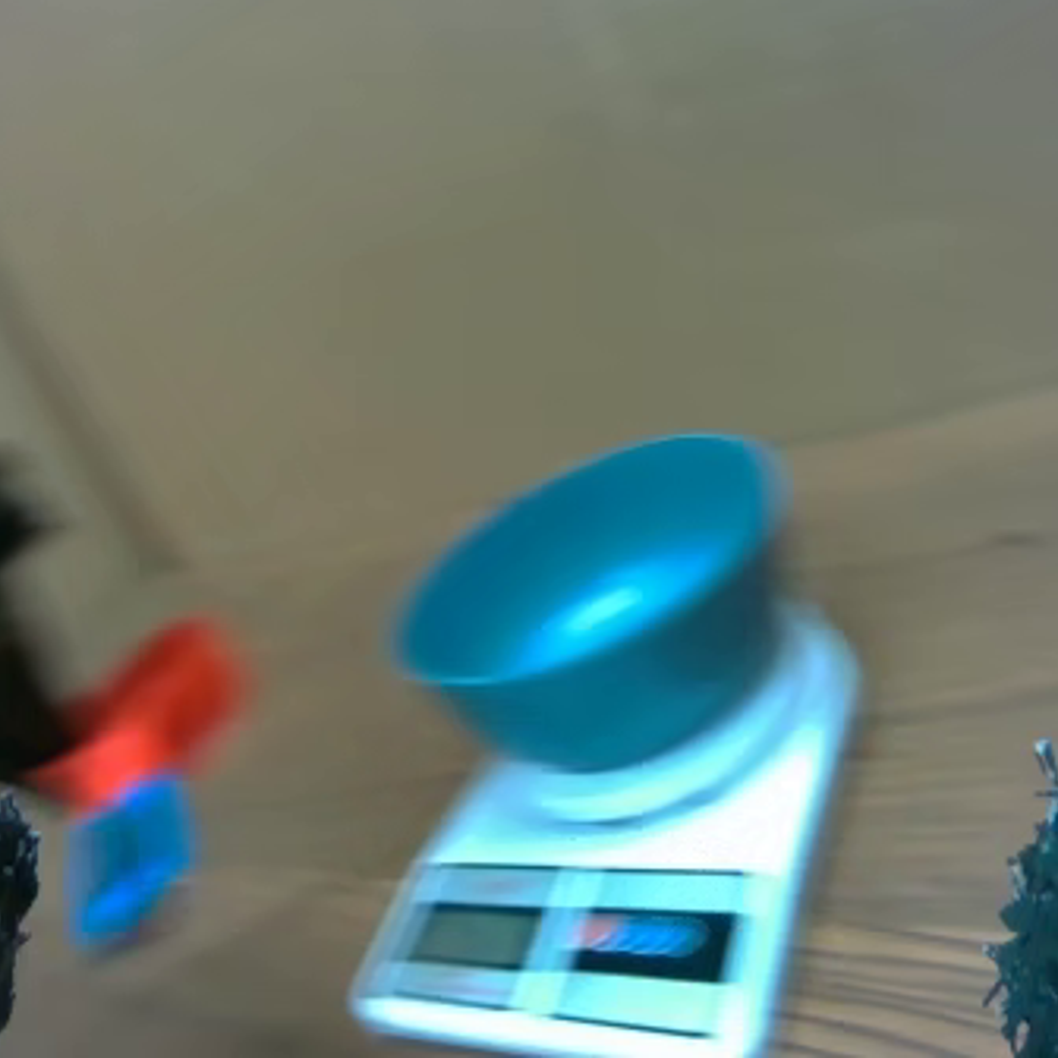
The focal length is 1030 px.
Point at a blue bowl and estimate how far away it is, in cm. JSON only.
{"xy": [546, 602], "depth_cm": 48.2}
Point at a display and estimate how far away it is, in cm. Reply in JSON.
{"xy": [473, 933], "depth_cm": 37.0}
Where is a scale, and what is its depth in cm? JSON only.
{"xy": [587, 930], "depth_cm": 34.5}
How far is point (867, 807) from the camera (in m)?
0.362
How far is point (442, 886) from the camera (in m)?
0.398
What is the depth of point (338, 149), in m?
0.730
